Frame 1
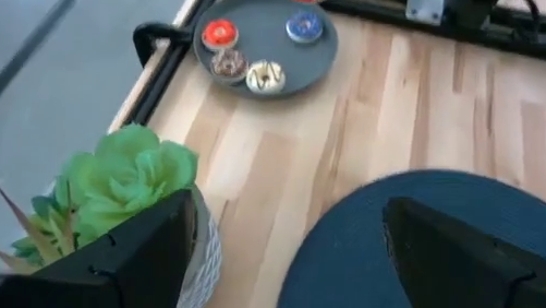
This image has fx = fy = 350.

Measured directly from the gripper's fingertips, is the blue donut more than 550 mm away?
Nope.

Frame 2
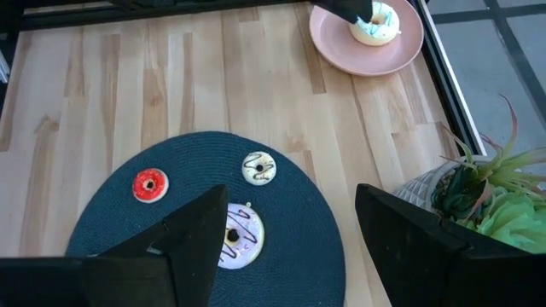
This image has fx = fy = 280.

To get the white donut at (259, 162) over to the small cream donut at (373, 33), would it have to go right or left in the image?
right

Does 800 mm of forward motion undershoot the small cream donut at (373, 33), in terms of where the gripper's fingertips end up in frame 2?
Nope.

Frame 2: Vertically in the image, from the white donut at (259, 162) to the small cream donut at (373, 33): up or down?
up

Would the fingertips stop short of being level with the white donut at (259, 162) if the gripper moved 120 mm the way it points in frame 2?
Yep.

